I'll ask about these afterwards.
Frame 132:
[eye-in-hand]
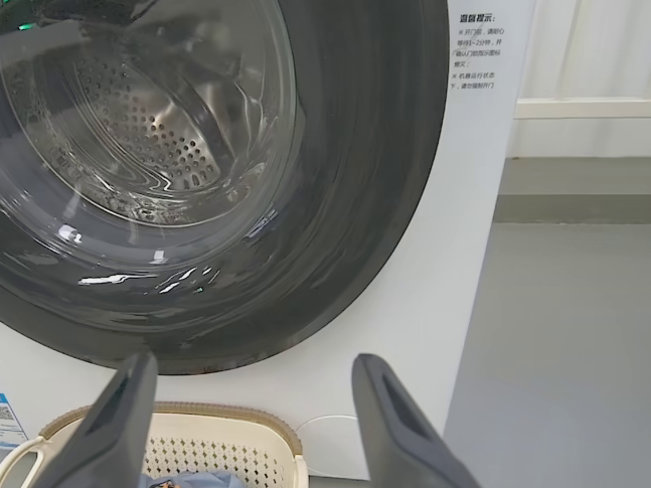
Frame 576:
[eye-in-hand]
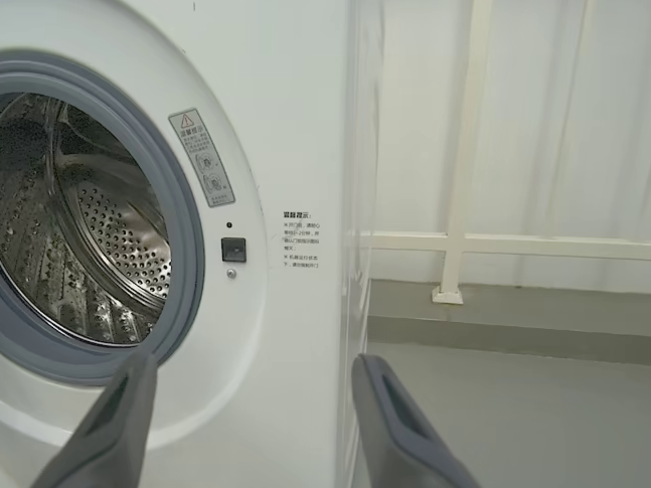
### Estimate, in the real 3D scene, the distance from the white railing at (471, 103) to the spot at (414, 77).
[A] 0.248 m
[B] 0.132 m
[B] 0.132 m

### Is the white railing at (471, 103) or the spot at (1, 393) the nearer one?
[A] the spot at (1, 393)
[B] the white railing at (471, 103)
[A] the spot at (1, 393)

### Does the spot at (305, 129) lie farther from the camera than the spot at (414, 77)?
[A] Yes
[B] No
[B] No

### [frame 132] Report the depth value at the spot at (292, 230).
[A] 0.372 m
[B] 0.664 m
[A] 0.372 m

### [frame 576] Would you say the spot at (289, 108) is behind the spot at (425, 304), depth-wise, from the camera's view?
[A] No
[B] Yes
[A] No

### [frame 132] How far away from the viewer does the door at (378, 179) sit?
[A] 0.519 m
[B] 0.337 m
[B] 0.337 m

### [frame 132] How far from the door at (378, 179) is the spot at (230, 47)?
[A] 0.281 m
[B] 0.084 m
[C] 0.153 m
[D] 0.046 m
[C] 0.153 m

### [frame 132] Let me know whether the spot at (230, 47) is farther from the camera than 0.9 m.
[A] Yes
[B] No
[B] No

